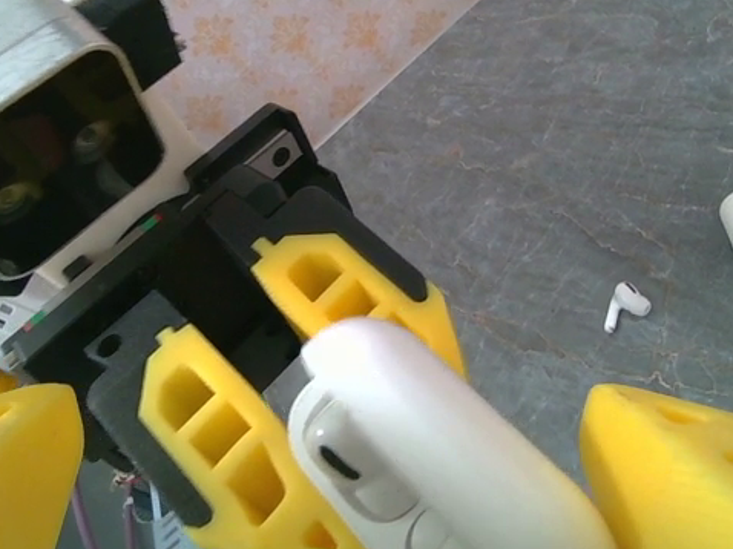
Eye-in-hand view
How much left-right adjustment before the fingers are lined up with the white earbud located at (626,298) (millimeters)? Number only. Count right as positive.
184
How far forward of the tool tip is the white earbud located at (626,298), along the tool axis (millimeters)? Number only.
234
